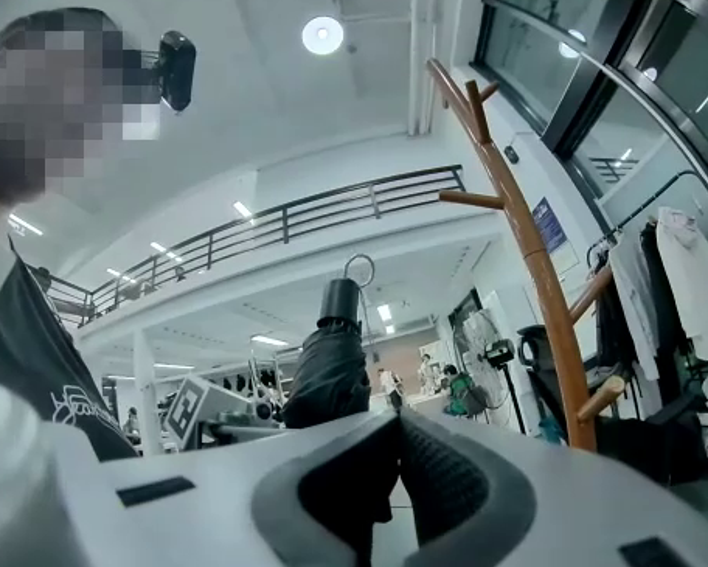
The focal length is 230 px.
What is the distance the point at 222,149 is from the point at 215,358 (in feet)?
14.34

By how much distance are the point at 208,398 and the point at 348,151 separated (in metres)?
4.14

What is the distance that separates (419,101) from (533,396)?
13.434 ft

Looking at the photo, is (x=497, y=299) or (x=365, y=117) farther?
(x=365, y=117)

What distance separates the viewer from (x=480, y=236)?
2.46 m

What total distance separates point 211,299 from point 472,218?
3.37 meters

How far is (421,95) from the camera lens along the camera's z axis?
283.0 centimetres

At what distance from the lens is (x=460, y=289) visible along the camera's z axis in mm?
4333

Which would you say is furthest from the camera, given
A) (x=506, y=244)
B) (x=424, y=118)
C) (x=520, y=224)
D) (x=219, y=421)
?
(x=424, y=118)

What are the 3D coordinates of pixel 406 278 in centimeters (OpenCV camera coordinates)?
(85.1, -8.2, 380.0)

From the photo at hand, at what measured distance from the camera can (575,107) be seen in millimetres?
1084

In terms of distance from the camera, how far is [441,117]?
3.11m

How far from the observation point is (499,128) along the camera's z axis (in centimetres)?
187.8

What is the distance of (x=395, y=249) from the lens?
258.8 centimetres

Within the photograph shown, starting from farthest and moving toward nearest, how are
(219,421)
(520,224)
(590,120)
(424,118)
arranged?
(424,118) > (590,120) > (520,224) > (219,421)

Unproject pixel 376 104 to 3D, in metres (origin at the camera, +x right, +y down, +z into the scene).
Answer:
(0.260, -2.974, 3.412)

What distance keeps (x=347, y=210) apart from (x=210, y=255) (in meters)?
2.09

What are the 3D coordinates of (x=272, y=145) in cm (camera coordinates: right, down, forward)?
(-144.3, -232.6, 371.6)

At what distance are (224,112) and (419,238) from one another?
12.327ft

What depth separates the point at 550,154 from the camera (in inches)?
59.92

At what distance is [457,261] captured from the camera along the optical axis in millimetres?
3574

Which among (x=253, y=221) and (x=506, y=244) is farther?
(x=253, y=221)

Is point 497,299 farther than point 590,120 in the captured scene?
Yes
